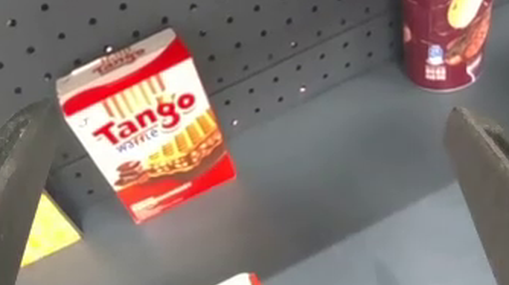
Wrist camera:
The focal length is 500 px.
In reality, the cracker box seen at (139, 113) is 9.4 cm wide.
